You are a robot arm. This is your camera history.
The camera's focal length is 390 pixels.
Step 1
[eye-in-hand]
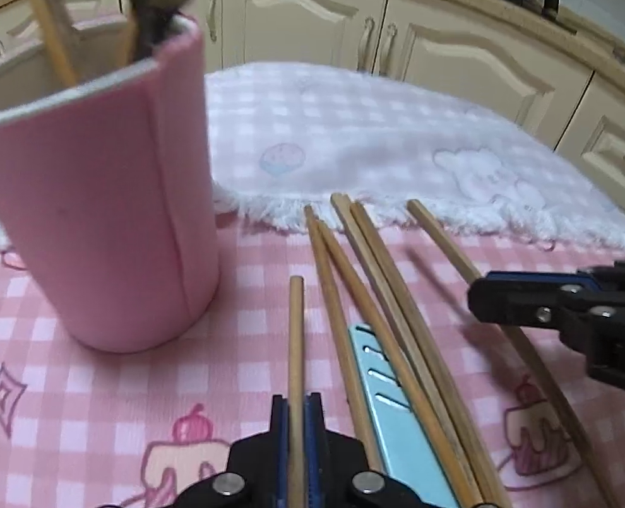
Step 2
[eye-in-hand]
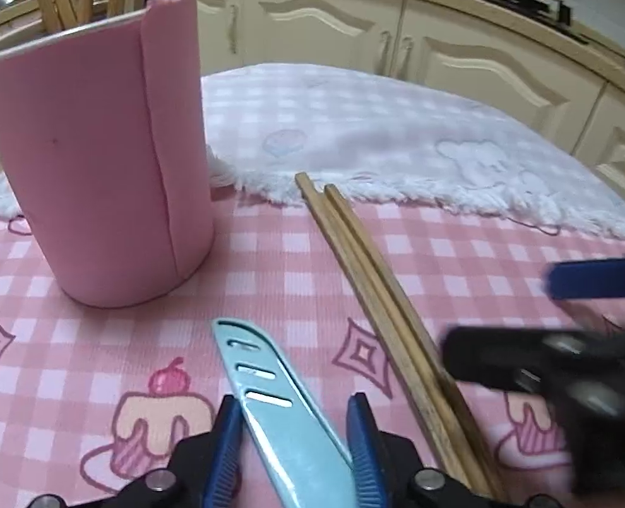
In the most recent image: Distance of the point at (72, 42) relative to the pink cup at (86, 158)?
The pink cup at (86, 158) and the point at (72, 42) are 3.6 cm apart.
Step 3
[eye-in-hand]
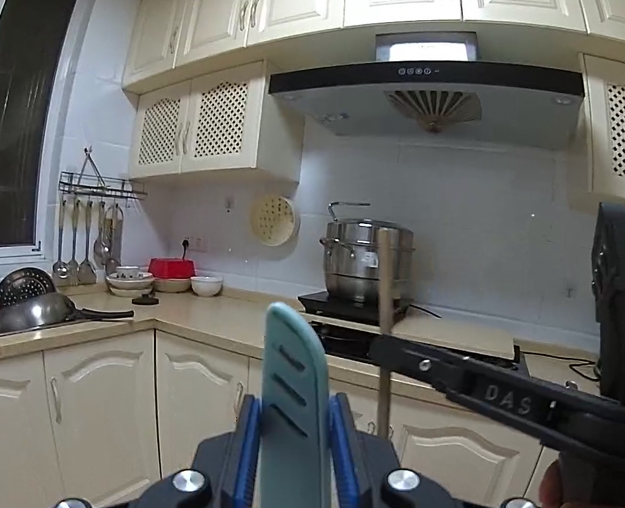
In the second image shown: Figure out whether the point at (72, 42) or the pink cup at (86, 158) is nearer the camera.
Looking at the pink cup at (86, 158) and the point at (72, 42), what sits nearer the lens is the point at (72, 42).
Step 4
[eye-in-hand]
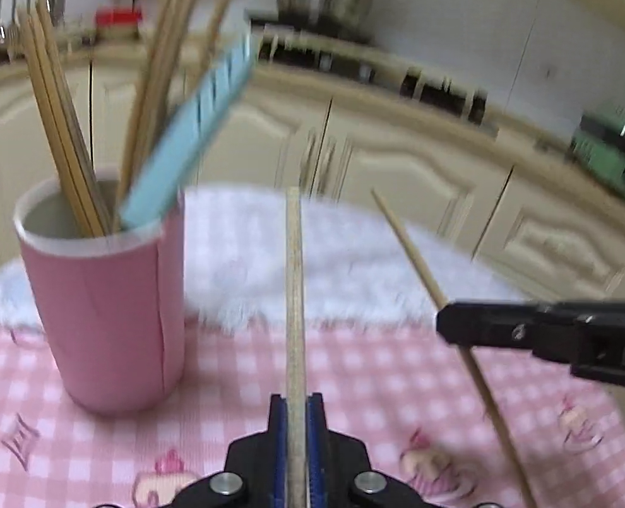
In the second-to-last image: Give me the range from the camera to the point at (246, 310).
The point at (246, 310) is at a depth of 151.3 cm.
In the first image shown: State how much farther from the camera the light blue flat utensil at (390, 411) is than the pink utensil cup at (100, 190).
The extra depth of the light blue flat utensil at (390, 411) over the pink utensil cup at (100, 190) is 4.8 cm.
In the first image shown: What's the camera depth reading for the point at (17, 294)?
In camera coordinates, the point at (17, 294) has a depth of 15.1 cm.
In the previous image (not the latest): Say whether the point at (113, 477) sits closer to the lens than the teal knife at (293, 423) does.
No.
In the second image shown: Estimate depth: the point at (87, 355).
The camera's distance to the point at (87, 355) comes out to 12.7 cm.
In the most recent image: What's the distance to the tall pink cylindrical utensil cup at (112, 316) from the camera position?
The picture puts the tall pink cylindrical utensil cup at (112, 316) at a depth of 14.9 cm.
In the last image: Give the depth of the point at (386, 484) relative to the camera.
The estimated depth of the point at (386, 484) from the camera is 7.3 cm.
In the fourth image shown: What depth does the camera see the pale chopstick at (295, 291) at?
The pale chopstick at (295, 291) appears at a camera distance of 15.0 cm.
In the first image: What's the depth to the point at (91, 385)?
The estimated depth of the point at (91, 385) from the camera is 13.0 cm.
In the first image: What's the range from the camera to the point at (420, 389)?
Relative to the camera, the point at (420, 389) sits at a depth of 13.8 cm.
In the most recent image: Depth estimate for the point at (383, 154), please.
Relative to the camera, the point at (383, 154) sits at a depth of 81.8 cm.
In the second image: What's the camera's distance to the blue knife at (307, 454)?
The z-distance from the camera to the blue knife at (307, 454) is 10.7 cm.
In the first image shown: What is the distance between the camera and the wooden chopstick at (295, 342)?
Along the camera's viewing axis, the wooden chopstick at (295, 342) is 14.1 cm out.
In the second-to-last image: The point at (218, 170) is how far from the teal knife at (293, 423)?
In the real scene, the teal knife at (293, 423) and the point at (218, 170) are separated by 144.0 cm, point to point.
